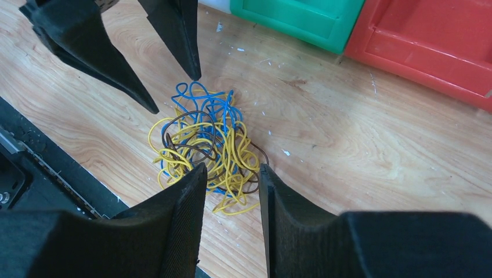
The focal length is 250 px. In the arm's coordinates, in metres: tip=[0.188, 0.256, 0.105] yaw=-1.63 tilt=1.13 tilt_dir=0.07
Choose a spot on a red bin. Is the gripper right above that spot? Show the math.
Red bin: pixel (449, 37)
Spot straight below the gripper: (263, 181)
Gap right in the picture ≈ 0.170 m
Gap up in the picture ≈ 0.121 m
Picture right, in the arm's axes = (cos(yaw), sin(yaw)) = (cos(-1.63), sin(-1.63)) = (-0.059, -0.998)
Picture up, in the arm's axes = (-sin(yaw), cos(yaw)) = (0.998, -0.059)
Move = gap right · picture right + gap up · picture up = 0.170 · (-0.059, -0.998) + 0.121 · (0.998, -0.059) = (0.111, -0.177) m
Target = tip + move = (0.188, 0.256) + (0.111, -0.177) = (0.299, 0.079) m
Distance to move = √(0.111² + (-0.177)²) = 0.209 m
Lined up (within 0.02 m)? 0.209 ≥ 0.02, so no
